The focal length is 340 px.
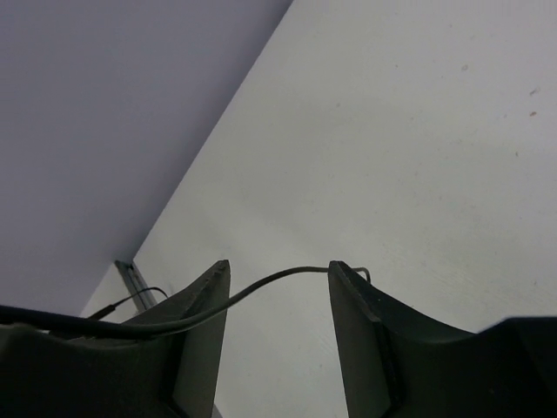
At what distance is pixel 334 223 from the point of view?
444 mm

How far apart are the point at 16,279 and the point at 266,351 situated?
22.26 inches

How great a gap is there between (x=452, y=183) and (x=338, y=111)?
0.220m

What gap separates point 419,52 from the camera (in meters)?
0.463

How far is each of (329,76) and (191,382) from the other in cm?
56.0

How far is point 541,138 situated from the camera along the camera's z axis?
12.86 inches

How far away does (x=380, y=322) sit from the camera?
0.255ft

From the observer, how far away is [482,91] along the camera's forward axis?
384 millimetres

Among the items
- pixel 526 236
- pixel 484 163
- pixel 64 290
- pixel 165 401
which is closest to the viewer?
pixel 165 401

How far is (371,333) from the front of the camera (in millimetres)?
78

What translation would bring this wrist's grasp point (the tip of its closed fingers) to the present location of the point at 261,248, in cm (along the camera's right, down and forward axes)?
(-2.9, 3.2, 36.1)

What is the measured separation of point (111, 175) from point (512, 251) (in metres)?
0.697

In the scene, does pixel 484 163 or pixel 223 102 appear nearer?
pixel 484 163

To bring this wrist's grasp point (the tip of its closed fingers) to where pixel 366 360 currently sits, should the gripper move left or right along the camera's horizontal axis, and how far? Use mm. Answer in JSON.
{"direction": "right", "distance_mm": 23}

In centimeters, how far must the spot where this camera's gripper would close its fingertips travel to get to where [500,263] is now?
25.8

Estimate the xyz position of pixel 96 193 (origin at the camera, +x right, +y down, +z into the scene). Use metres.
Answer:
(-0.384, -0.036, 0.700)

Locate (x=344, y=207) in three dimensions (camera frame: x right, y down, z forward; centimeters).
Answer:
(7.9, -0.5, 44.3)

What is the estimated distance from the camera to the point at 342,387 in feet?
1.168

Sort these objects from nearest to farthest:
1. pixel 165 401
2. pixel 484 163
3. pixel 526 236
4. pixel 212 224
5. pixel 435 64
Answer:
pixel 165 401 → pixel 526 236 → pixel 484 163 → pixel 435 64 → pixel 212 224

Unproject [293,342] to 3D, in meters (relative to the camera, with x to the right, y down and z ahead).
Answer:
(0.013, 0.159, 0.414)

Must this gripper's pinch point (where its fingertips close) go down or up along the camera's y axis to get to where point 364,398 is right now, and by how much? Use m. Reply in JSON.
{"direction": "down", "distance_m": 0.024}

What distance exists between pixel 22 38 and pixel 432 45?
63.2cm

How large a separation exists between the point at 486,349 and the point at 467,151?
1.252ft

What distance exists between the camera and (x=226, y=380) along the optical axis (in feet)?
1.496

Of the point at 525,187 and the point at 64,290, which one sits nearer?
the point at 525,187

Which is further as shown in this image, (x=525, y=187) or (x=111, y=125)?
(x=111, y=125)

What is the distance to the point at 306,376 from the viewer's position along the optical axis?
1.266 ft
